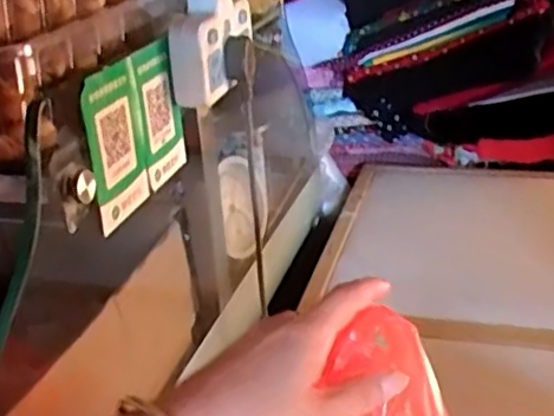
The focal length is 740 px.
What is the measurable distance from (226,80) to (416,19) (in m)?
0.723

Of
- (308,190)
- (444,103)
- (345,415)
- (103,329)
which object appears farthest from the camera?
(444,103)

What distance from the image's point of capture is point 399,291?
3.606 ft

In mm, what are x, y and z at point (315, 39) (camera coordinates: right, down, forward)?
(75, -325, 1423)

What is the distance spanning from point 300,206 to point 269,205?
0.347 ft

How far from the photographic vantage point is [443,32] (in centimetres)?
134.4

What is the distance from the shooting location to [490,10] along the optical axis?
1320mm

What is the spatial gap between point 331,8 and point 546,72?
418 millimetres

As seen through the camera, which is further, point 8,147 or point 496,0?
point 496,0

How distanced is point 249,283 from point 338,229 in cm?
31.0

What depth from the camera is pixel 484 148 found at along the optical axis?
1462 mm

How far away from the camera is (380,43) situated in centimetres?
135.3

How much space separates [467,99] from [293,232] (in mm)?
474

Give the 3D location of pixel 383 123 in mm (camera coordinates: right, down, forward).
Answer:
(207, -165, 1431)

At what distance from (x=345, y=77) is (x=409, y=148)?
22.5cm

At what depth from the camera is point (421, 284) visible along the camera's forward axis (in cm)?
111.1

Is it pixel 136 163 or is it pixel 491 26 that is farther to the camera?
pixel 491 26

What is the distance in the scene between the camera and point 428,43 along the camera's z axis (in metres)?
1.344

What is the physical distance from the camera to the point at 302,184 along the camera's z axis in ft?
3.940

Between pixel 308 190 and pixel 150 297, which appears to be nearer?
pixel 150 297

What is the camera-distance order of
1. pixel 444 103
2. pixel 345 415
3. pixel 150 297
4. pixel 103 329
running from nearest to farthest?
pixel 345 415 < pixel 103 329 < pixel 150 297 < pixel 444 103

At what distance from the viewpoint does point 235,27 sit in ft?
2.401

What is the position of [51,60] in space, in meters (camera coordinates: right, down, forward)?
(-0.153, -0.100, 0.508)
